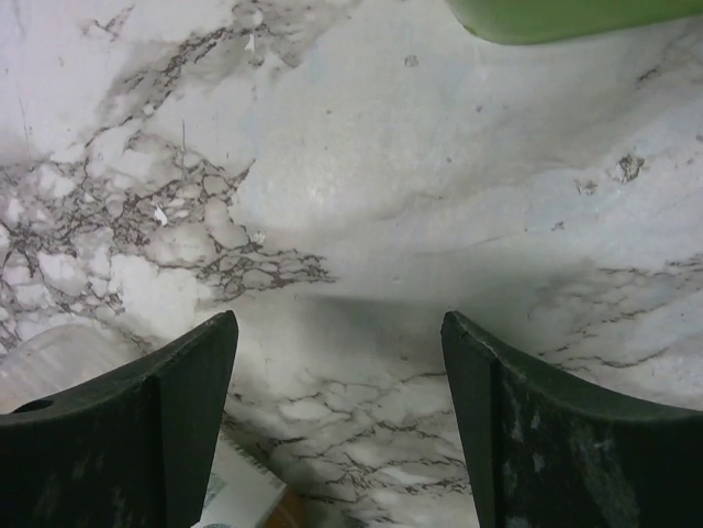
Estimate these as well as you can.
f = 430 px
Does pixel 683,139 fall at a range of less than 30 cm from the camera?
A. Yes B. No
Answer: A.
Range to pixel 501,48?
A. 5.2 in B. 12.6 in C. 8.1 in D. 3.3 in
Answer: A.
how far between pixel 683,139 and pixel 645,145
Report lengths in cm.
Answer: 0.9 cm
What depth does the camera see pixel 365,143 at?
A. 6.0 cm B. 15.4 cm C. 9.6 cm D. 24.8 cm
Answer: B.
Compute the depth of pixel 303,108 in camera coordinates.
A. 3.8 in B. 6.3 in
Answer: B.
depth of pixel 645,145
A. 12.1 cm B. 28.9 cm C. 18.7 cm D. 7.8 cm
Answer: A.
